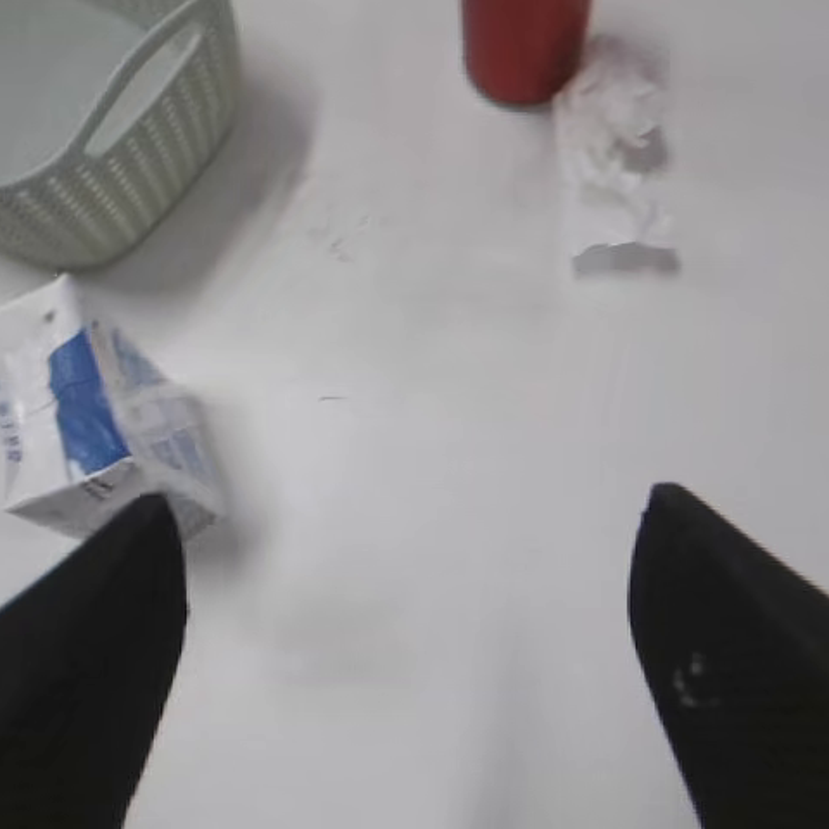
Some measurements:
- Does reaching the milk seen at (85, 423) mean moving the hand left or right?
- left
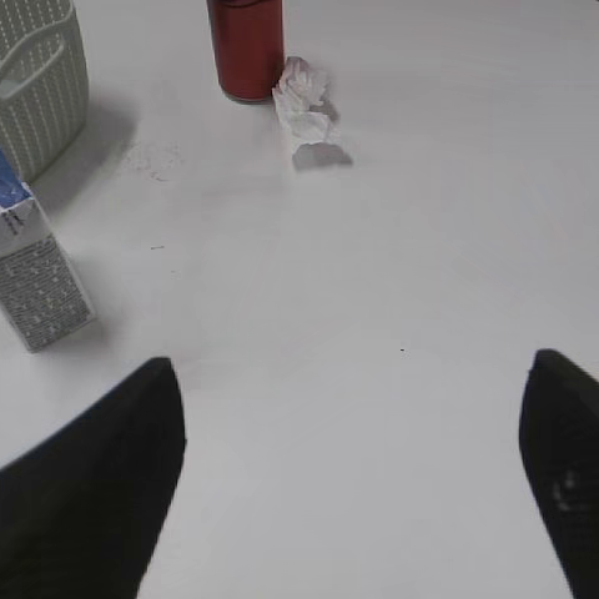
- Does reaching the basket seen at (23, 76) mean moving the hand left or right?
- left
